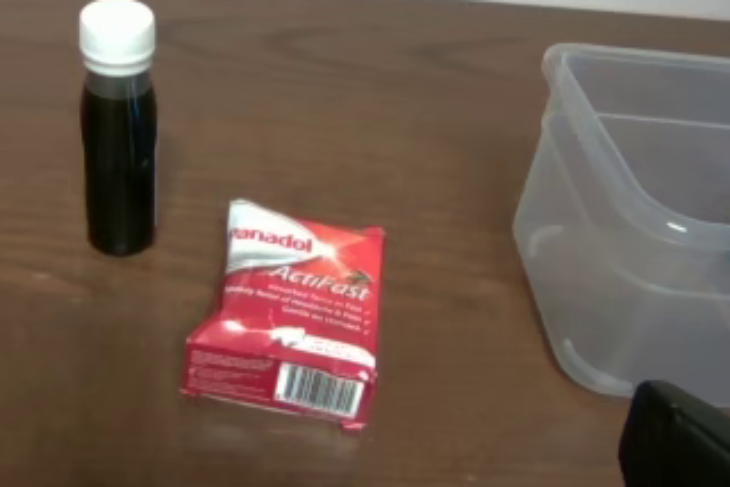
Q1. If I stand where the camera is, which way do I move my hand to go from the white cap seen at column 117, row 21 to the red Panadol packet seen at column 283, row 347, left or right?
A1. Right

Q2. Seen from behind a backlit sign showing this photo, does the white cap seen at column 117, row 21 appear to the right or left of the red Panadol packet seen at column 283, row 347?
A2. Right

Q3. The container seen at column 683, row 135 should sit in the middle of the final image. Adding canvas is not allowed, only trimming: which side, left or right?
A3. Left

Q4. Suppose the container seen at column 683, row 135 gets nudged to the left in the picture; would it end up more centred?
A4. Yes

